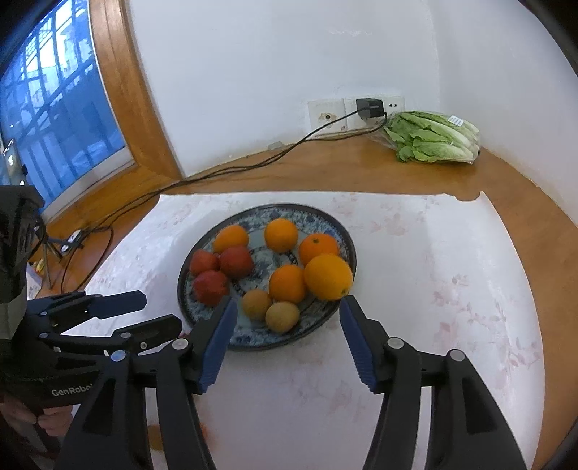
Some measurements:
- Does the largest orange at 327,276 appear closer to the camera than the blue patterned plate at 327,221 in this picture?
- yes
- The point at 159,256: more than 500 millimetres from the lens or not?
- no
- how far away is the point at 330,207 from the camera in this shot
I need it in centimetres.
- 28.1 centimetres
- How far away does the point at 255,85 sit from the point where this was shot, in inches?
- 15.5 inches
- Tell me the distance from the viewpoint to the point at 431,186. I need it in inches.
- 11.2 inches
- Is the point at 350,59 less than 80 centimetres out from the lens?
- yes
